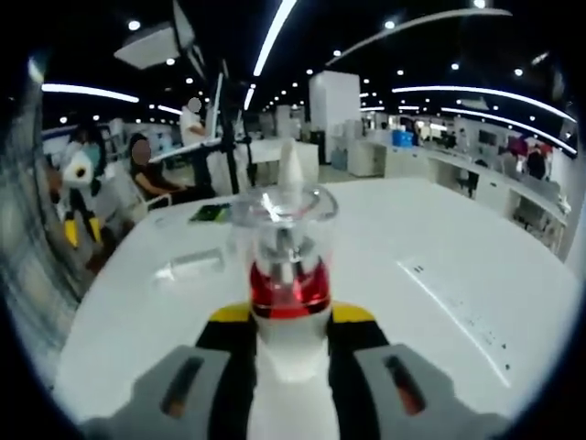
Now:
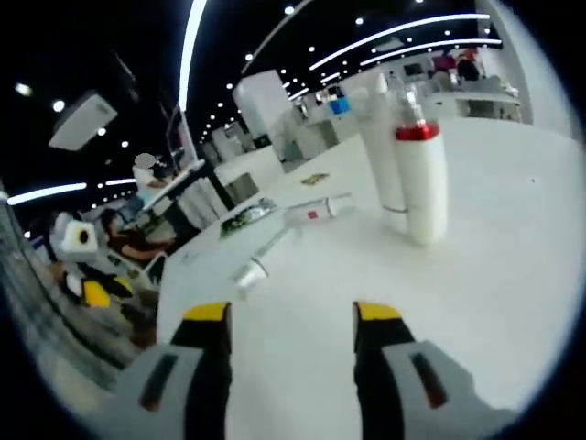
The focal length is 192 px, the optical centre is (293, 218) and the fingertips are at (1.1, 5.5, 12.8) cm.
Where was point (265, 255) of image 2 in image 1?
[182, 265]
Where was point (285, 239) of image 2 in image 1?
[204, 261]
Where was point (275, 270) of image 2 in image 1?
[186, 280]
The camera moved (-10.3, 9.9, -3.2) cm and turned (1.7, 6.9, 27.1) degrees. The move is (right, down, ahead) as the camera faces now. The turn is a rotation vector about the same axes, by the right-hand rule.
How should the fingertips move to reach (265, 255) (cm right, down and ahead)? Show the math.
Match in image 1: (182, 265)
Lens distortion: too large to triangulate
Estimated depth ~ 25.0 cm
Right of the camera = (x - centre x) * depth / focal length = (265 - 293) * 25.0 / 192 = -3.6 cm
Down from the camera = (y - centre y) * depth / focal length = (255 - 218) * 25.0 / 192 = 4.8 cm
From the fingertips = (right, down, depth) - fingertips = (-3.6, 4.8, 25.0) - (1.1, 5.5, 12.8) = (-4.7, -0.7, 12.2) cm
Between the fingers? no
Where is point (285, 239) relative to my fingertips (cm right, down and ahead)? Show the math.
Match in image 1: (204, 261)
Lens distortion: too large to triangulate
Estimated depth ~ 26.8 cm
Right of the camera = (x - centre x) * depth / focal length = (285 - 293) * 26.8 / 192 = -1.1 cm
Down from the camera = (y - centre y) * depth / focal length = (239 - 218) * 26.8 / 192 = 2.9 cm
From the fingertips = (right, down, depth) - fingertips = (-1.1, 2.9, 26.8) - (1.1, 5.5, 12.8) = (-2.2, -2.6, 14.0) cm
Between the fingers? no
